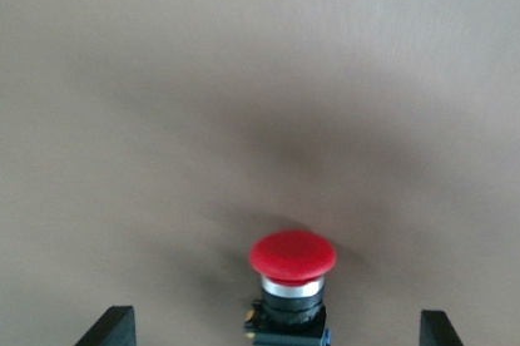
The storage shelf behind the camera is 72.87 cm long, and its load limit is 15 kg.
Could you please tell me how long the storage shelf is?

The storage shelf is 72.87 cm long.

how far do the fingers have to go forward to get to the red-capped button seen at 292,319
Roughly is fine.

2 in

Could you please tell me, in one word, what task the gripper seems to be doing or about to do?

Grasping

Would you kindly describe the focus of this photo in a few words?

Soft and slightly blurry

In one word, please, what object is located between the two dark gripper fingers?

Button

